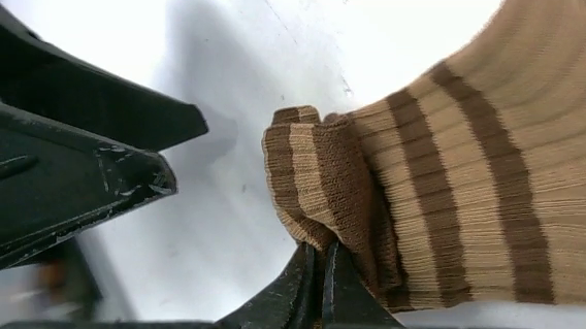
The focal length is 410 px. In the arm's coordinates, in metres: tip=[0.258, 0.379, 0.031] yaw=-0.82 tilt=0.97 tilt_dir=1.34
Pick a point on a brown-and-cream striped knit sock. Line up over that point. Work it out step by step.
Brown-and-cream striped knit sock: pixel (500, 179)
Going straight down, the gripper lands at: (345, 245)
Error right in the image: about 0.060 m
Error up in the image: about 0.028 m
Image right, in the arm's axes = (cos(yaw), sin(yaw)) = (cos(-0.82), sin(-0.82)) = (0.682, -0.731)
Image up, in the arm's axes = (-sin(yaw), cos(yaw)) = (0.731, 0.682)
Move = error right * image right + error up * image up = 0.060 * (0.682, -0.731) + 0.028 * (0.731, 0.682) = (0.061, -0.025) m
Target = tip + move = (0.258, 0.379) + (0.061, -0.025) = (0.319, 0.354) m
Length of the move = sqrt(0.061^2 + (-0.025)^2) = 0.066 m
Lined up before moving (within 0.02 m)? 0.066 >= 0.02, so no
